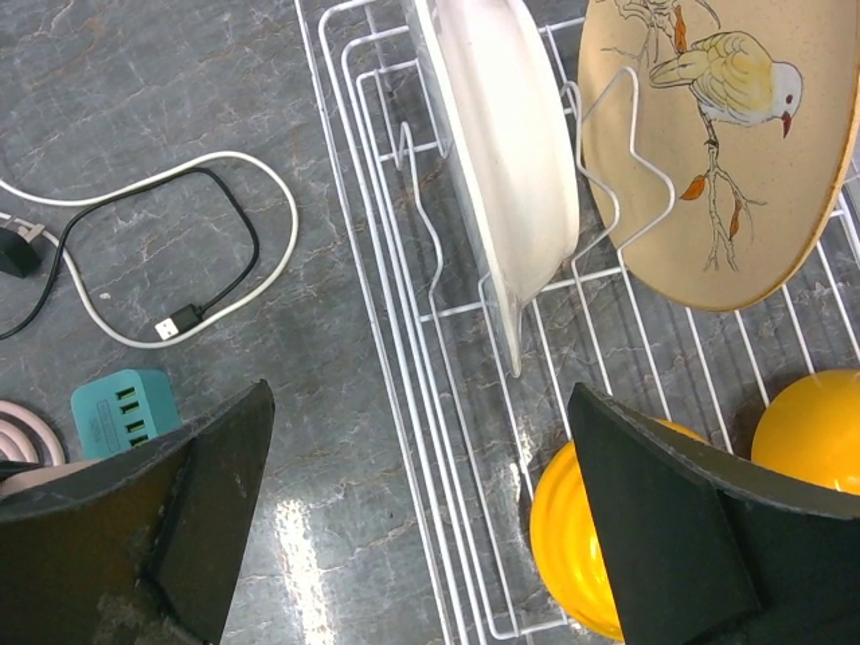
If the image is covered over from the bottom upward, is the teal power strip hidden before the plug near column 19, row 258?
yes
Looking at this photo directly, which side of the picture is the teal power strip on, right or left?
left
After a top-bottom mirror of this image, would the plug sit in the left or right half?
left
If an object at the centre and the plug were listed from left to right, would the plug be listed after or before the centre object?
before
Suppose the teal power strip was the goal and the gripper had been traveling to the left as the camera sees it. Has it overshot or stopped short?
stopped short
